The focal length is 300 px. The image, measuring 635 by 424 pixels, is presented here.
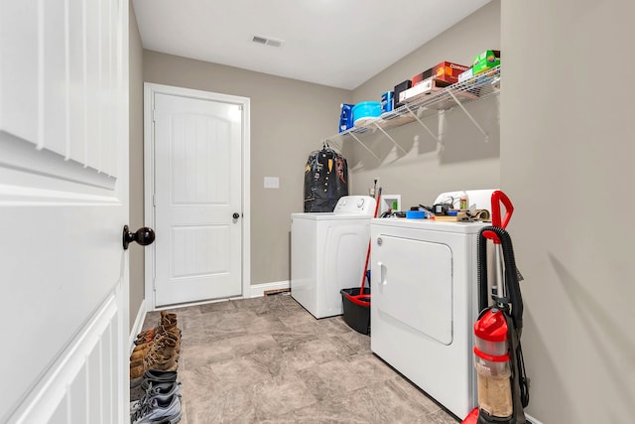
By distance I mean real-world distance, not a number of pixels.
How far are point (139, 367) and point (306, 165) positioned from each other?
2525 millimetres

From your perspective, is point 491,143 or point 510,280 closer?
point 510,280

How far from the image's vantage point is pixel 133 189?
2.38m

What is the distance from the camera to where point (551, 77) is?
1.23m

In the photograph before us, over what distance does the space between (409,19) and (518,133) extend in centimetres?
160

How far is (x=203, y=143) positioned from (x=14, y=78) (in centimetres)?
309

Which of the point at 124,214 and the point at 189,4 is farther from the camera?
the point at 189,4

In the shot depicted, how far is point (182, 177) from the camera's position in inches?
120

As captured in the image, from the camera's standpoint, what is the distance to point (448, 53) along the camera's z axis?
8.23 feet

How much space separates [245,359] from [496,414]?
1.45 m

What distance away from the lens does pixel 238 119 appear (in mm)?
3277

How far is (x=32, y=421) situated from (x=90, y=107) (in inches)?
16.7

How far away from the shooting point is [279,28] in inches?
100

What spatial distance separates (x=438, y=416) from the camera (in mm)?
1467

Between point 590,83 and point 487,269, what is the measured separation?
794mm

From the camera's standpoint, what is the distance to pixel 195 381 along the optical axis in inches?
69.1

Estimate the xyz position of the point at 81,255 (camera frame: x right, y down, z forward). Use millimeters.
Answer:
(-332, 61, 429)

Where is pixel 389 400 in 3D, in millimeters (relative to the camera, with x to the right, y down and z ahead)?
(373, 979, 1580)

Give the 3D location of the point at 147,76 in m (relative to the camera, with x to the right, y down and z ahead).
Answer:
(-1.62, -1.29, 2.91)

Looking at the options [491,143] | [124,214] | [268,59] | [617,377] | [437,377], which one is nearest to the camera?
[124,214]

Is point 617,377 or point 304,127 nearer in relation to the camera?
point 617,377

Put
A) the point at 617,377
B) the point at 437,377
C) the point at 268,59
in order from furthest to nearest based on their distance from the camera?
1. the point at 268,59
2. the point at 437,377
3. the point at 617,377

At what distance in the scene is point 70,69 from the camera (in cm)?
39
